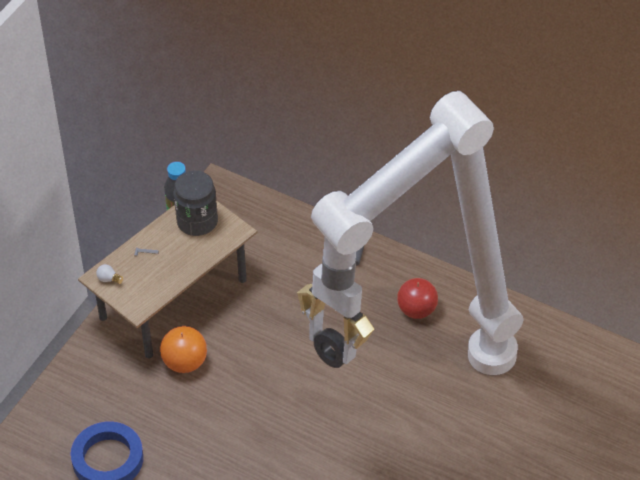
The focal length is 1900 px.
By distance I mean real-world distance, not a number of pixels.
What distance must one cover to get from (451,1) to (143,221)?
3.256 feet

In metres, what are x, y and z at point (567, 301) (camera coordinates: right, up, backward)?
(0.525, -0.130, -4.039)

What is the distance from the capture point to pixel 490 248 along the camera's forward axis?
9.480 feet

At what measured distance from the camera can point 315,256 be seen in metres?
3.319

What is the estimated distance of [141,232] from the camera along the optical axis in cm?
320.2

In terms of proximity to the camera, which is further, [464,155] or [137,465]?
[137,465]

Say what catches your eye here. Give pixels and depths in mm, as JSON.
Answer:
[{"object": "bulb", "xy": [108, 274], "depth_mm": 3115}]

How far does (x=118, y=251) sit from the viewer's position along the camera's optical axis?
3.176 m

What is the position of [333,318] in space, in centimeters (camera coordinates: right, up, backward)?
(2.3, -13.3, -323.2)

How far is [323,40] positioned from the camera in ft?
14.938

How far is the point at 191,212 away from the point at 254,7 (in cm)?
157.7

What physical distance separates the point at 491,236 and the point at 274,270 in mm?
551

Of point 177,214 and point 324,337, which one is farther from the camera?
point 177,214

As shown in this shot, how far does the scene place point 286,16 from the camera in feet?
15.117

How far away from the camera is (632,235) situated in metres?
4.153

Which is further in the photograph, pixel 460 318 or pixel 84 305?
pixel 84 305

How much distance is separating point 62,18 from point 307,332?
1674 mm

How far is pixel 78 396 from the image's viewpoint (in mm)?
3135
